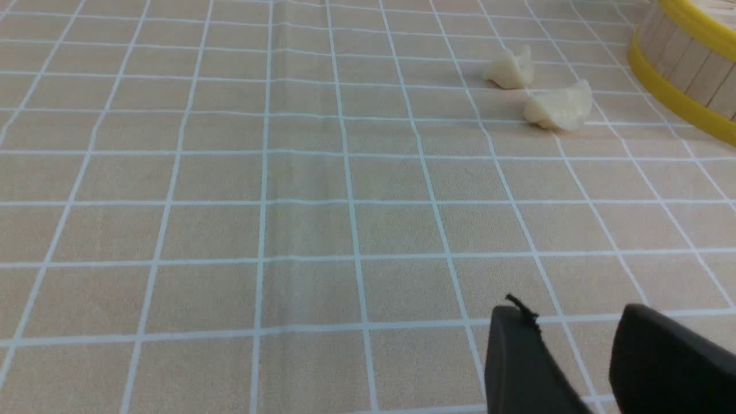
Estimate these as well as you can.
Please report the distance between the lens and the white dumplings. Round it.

About 0.39 m.

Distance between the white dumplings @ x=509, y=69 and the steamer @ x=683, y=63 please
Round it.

About 0.12 m.

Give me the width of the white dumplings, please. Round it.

About 0.04 m.

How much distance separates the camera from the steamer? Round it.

About 0.38 m.

